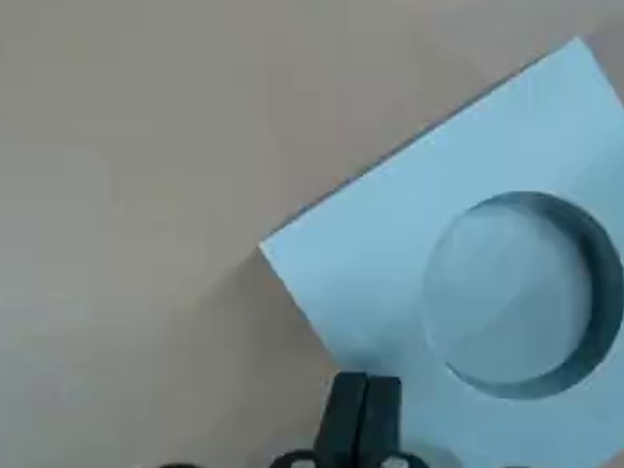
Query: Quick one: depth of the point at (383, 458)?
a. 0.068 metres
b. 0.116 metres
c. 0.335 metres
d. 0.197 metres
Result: b
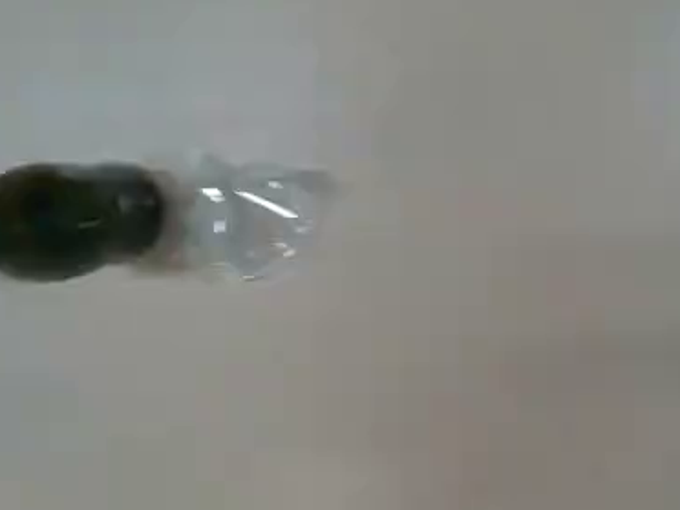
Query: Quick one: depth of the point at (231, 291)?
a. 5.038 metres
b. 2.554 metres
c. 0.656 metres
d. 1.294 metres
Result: c
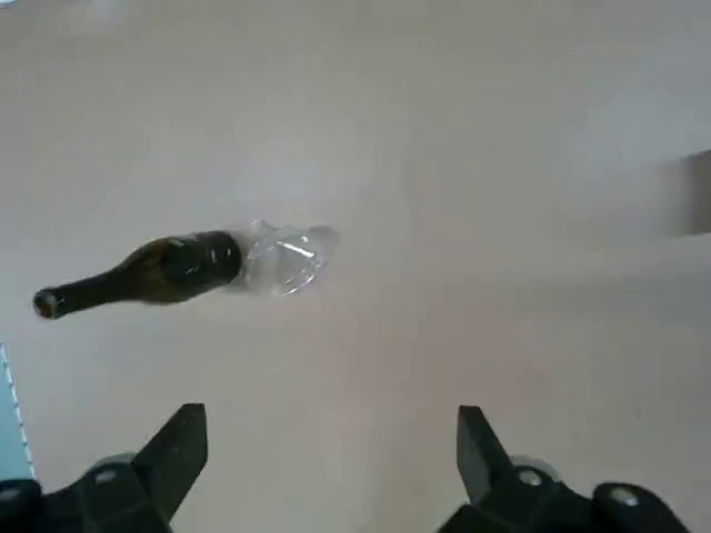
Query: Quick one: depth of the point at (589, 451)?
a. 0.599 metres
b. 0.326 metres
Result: a
